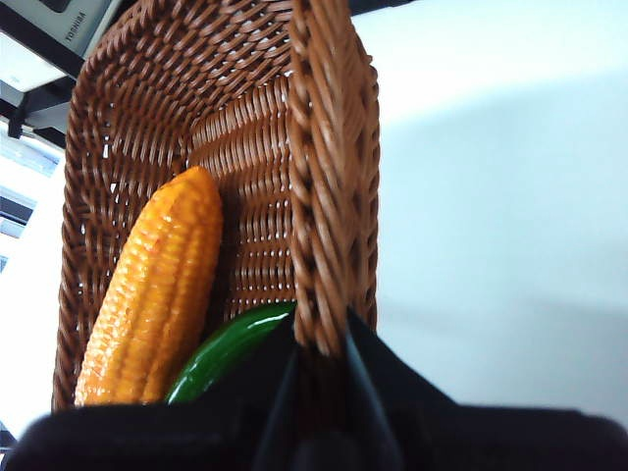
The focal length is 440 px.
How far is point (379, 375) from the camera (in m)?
0.090
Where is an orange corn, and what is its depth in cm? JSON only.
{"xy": [149, 323], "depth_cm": 19.4}
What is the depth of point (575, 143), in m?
0.296
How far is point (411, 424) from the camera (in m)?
0.066
